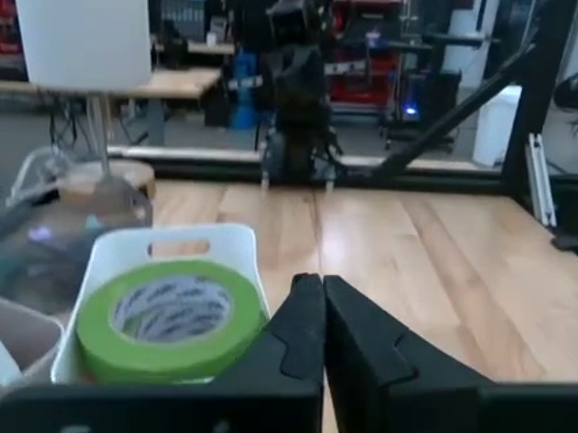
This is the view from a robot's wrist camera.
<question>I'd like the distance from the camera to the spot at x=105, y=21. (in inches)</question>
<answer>20.9 in.</answer>
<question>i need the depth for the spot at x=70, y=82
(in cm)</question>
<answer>54.0 cm.</answer>
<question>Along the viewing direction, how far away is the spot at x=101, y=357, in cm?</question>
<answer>25.2 cm.</answer>
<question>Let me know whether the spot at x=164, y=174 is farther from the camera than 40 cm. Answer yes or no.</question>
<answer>Yes.</answer>
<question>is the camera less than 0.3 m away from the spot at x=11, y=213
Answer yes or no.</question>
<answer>No.</answer>
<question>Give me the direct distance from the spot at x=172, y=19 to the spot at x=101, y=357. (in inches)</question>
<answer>162.5 in.</answer>
